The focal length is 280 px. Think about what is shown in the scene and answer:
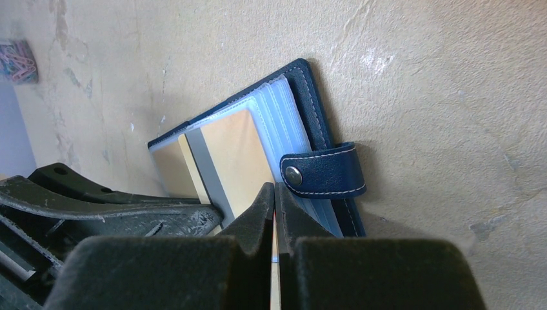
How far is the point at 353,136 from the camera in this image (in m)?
0.12

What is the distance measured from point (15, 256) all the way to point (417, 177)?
200 millimetres

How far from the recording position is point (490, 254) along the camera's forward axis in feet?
0.34

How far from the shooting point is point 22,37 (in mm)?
373

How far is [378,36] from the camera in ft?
0.35

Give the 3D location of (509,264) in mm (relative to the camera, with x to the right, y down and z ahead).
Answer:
(84, 38, 101)

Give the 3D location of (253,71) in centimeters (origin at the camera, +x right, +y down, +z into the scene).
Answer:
(-1.4, -4.7, 14.9)

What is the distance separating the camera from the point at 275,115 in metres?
0.14

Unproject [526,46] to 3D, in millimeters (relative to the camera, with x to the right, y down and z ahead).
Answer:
(74, -34, 83)

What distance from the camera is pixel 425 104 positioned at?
0.341 ft

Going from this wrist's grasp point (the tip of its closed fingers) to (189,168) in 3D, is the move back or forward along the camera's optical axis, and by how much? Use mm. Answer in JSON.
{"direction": "forward", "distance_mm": 39}

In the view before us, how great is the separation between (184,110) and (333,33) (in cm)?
12.0

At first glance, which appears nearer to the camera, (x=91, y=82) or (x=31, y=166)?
(x=91, y=82)

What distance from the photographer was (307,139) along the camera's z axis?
129mm

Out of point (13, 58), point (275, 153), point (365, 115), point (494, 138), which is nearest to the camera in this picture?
point (494, 138)

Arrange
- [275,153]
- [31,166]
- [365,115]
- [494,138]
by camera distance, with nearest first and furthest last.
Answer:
[494,138]
[365,115]
[275,153]
[31,166]

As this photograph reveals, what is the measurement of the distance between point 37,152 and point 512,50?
2.139 feet

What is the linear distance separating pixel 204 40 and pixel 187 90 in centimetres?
3.7

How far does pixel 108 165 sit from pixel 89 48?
0.397 ft

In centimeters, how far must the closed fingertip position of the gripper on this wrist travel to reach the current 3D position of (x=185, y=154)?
7.4

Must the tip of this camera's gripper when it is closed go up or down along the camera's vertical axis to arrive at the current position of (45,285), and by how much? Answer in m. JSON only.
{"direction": "down", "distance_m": 0.055}

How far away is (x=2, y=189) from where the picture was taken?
0.15 metres

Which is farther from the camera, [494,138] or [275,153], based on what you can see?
[275,153]

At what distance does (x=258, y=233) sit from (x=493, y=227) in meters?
0.09

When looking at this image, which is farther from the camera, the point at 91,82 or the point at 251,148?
the point at 91,82

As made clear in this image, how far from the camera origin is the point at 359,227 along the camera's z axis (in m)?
0.13

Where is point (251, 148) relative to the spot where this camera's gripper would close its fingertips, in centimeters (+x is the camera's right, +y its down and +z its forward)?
(-1.3, -2.1, 0.3)
